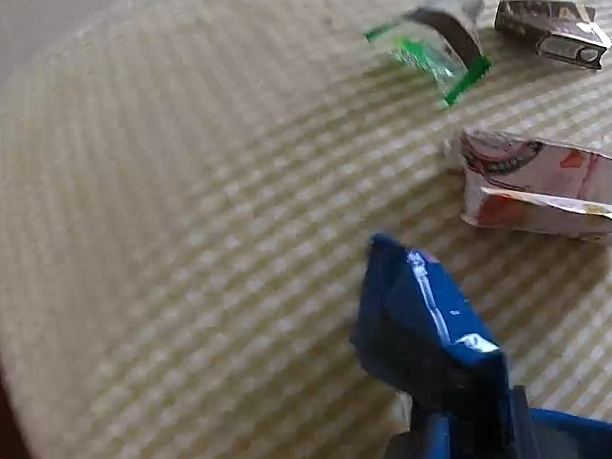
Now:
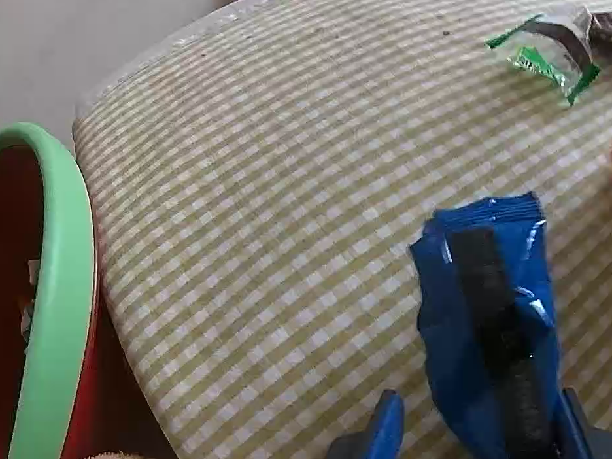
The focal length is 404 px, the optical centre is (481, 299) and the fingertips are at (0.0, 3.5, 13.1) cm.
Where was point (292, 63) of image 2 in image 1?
[162, 58]
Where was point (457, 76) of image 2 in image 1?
[324, 72]
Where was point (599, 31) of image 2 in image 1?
[509, 20]
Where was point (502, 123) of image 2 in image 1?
[358, 129]
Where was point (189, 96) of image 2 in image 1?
[69, 93]
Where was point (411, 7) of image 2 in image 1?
out of view
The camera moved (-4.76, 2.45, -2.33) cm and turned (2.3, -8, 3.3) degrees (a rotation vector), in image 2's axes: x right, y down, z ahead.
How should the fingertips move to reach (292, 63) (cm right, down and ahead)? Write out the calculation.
In image 1: (162, 58)
Lens distortion: too large to triangulate
Estimated depth ≈ 18.6 cm
Right of the camera ≈ -11.0 cm
Down from the camera ≈ -13.7 cm
Offset = (right, down, depth) - fingertips = (-11.0, -13.7, 18.6) - (0.0, 3.5, 13.1) = (-11.0, -17.2, 5.5) cm
Is that point where the fingertips would close? no
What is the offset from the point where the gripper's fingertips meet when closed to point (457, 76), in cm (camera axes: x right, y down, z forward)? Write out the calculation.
In image 1: (324, 72)
Lens distortion: too large to triangulate
Estimated depth ≈ 20.6 cm
Right of the camera ≈ -1.4 cm
Down from the camera ≈ -12.8 cm
Offset = (right, down, depth) - fingertips = (-1.4, -12.8, 20.6) - (0.0, 3.5, 13.1) = (-1.4, -16.3, 7.5) cm
Is that point where the fingertips would close? no
